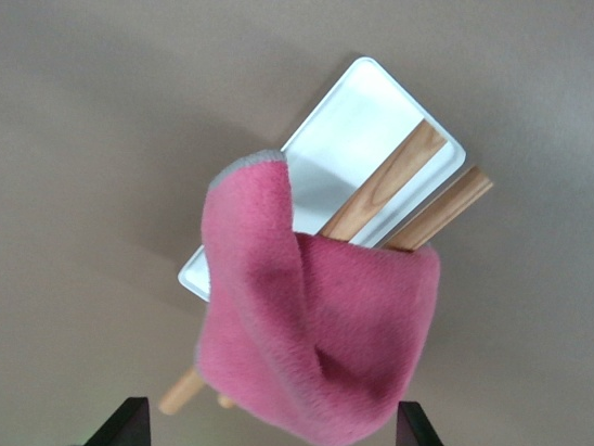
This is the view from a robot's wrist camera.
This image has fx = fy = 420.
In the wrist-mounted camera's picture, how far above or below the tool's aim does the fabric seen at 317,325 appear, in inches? Up: 1.2 inches
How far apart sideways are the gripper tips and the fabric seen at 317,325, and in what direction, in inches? Right: 0.7 inches
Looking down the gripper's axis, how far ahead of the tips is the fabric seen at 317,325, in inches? 1.5 inches
